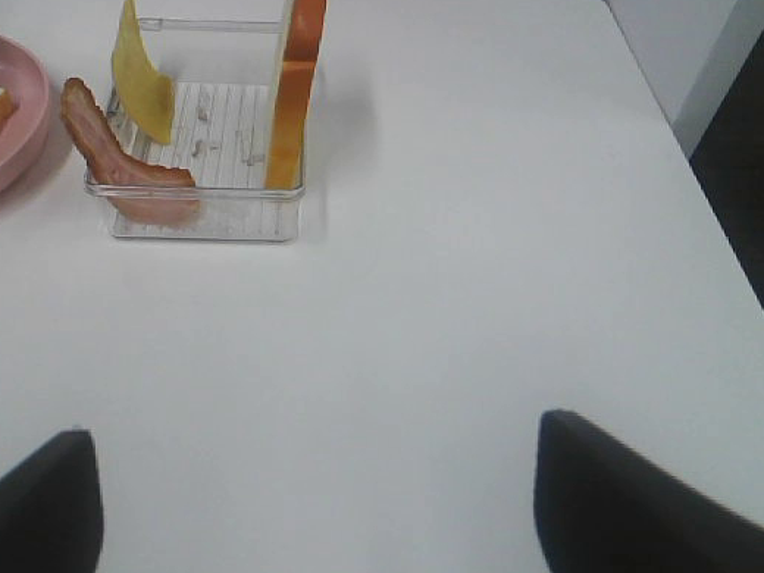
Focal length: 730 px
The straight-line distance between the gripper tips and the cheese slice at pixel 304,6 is 35 centimeters.
